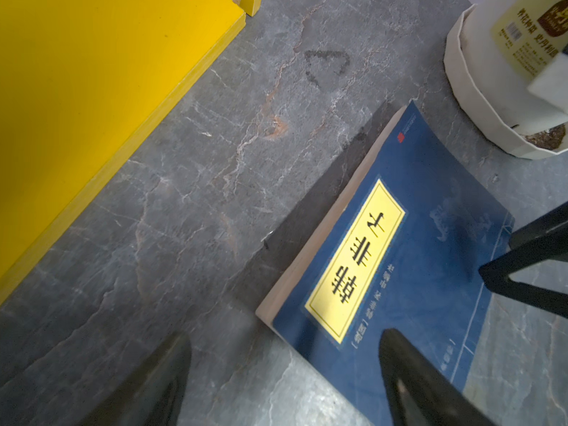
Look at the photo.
To get the navy book more centred, should the arm rotate the camera a bit left? no
If the gripper shifted slightly right, as seen from its camera, would its distance to the navy book become larger or smaller? smaller
